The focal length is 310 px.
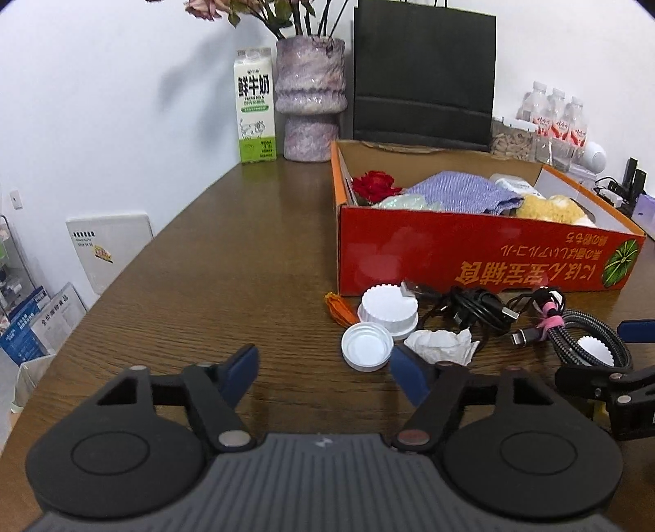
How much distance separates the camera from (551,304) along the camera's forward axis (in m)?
0.18

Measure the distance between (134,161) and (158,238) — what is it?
559mm

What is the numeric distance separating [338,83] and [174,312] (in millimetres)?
464

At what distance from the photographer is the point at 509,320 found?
0.18m

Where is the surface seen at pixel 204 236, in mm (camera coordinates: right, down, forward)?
(-129, -40, 309)

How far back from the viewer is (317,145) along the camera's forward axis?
0.52 meters

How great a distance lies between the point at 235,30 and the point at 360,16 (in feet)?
0.94

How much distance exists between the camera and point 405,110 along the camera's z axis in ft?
1.53

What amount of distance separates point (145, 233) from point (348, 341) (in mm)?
844

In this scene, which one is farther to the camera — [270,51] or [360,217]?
[270,51]

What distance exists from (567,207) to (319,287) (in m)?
0.28

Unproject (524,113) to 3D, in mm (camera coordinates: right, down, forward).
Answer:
(435, -351, 495)

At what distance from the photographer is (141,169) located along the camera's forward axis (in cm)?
68.7

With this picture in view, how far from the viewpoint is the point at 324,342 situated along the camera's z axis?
18.9 centimetres

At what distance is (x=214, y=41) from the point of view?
19.61 inches

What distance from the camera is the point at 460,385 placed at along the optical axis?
0.08 meters

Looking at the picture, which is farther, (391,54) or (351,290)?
(391,54)

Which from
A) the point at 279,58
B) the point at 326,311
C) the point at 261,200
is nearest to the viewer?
the point at 326,311

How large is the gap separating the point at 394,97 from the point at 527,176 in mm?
260

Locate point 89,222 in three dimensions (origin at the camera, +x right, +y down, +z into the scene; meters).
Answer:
(-0.782, -0.172, 0.785)

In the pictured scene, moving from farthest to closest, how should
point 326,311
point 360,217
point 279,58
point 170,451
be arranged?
1. point 279,58
2. point 326,311
3. point 360,217
4. point 170,451

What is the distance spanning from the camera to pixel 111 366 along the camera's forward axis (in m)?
0.16

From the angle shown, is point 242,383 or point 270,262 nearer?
point 242,383
